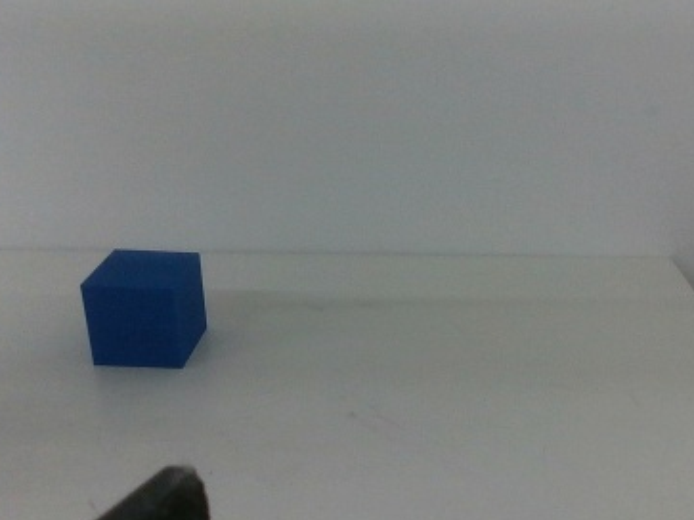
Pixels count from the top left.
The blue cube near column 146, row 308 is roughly 7.0 centimetres across.
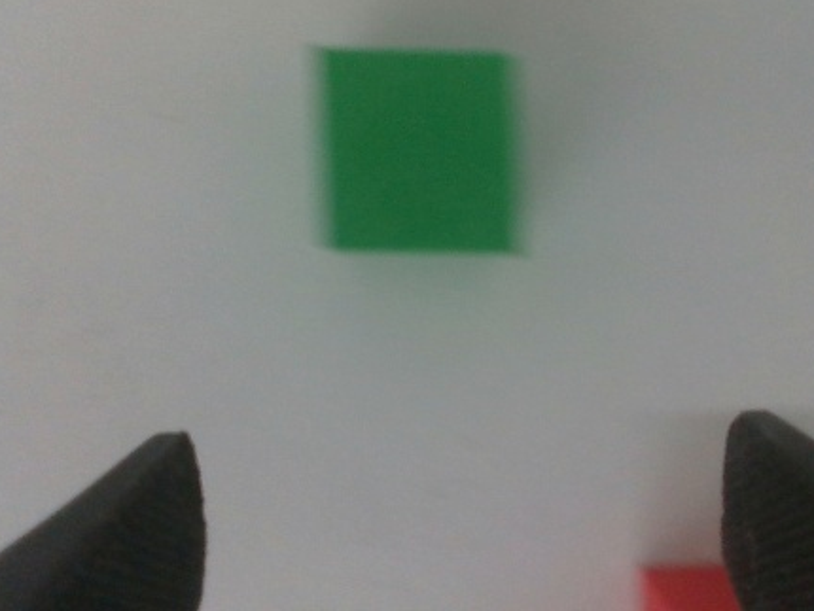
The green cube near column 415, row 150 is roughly 4.9 centimetres across.
